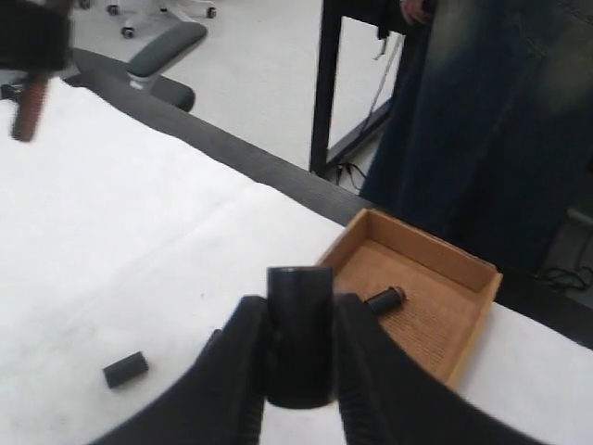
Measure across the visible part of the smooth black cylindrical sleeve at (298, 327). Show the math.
Physical span ~ 3.2 cm
Endpoints: (298, 267), (298, 409)
Span in the image = 409 - 267 = 142 px
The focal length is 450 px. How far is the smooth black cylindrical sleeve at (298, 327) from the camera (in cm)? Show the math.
Depth = focal length * physical span / span in the image = 450 * 3.2 / 142 = 10.1 cm
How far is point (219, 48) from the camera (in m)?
2.551
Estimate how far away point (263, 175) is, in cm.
61.4
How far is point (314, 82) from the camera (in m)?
2.341
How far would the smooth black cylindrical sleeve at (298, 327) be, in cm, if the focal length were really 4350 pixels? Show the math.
Depth = focal length * physical span / span in the image = 4350 * 3.2 / 142 = 98.0 cm
